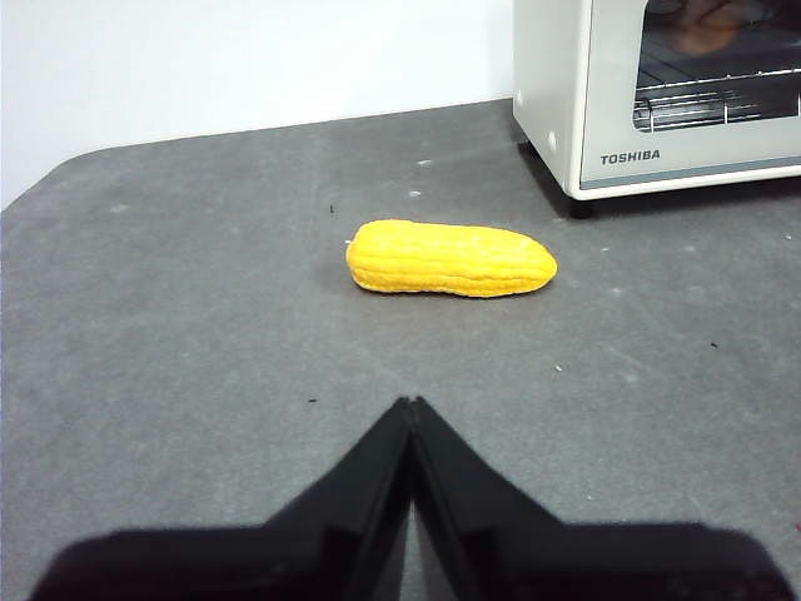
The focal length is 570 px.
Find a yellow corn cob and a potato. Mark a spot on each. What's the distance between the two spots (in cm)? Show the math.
Yellow corn cob: pixel (451, 257), depth ≈ 35.5 cm
Potato: pixel (705, 28), depth ≈ 35.1 cm
Gap across the image ≈ 21.0 cm
Depth gap = 35.5 − 35.1 = 0.4 cm
Straight-line distance = √(gap across the image² + depth gap²) = √(21.0² + 0.4²) = 21.0 cm
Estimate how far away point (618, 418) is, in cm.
27.3
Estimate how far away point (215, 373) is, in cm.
33.2
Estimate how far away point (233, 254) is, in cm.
45.5
